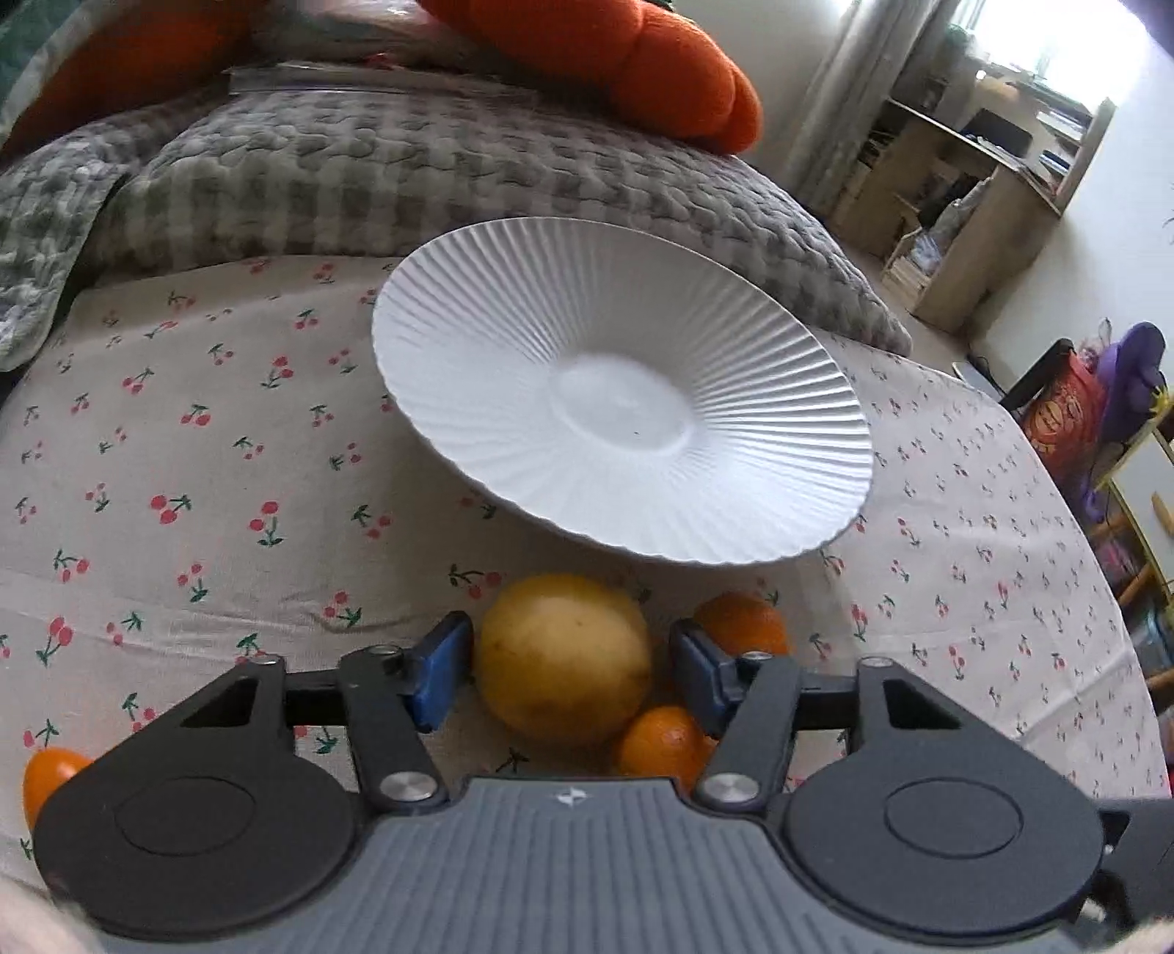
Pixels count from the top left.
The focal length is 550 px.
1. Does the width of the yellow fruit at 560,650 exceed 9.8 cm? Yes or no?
no
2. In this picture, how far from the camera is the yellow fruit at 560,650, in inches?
5.2 in
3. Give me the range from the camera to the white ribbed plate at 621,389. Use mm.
244 mm
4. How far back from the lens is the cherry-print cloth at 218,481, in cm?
16.9 cm
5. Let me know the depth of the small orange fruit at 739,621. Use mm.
154 mm
